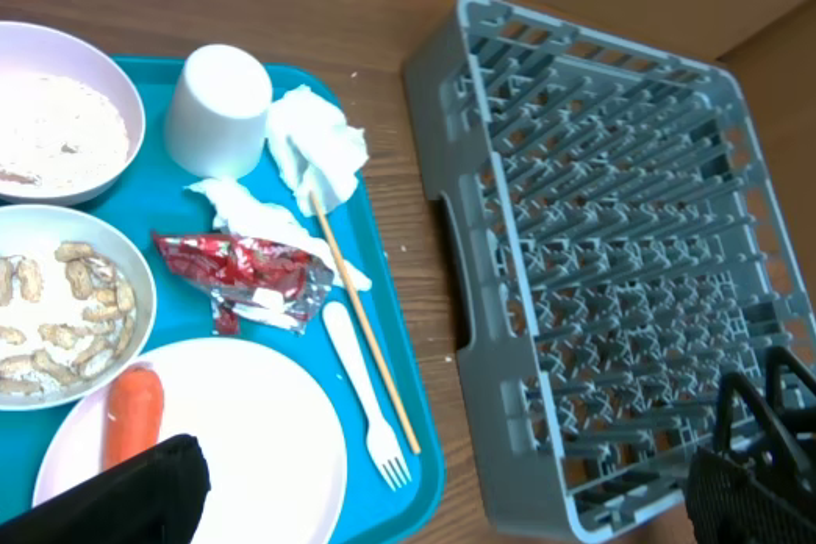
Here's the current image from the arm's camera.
Input: If the small white bowl at (14, 229) were slid sideways to the farther side edge of the photo, which edge would it reach, left or right?
Output: right
Input: Suppose the carrot were carried across to the other side of the gripper. Would the gripper then be to the right of it, as the camera sees it?
Output: no
Input: Suppose you stand behind the camera facing the same way. Which shoulder, left or right, is the carrot closer to?
Output: left
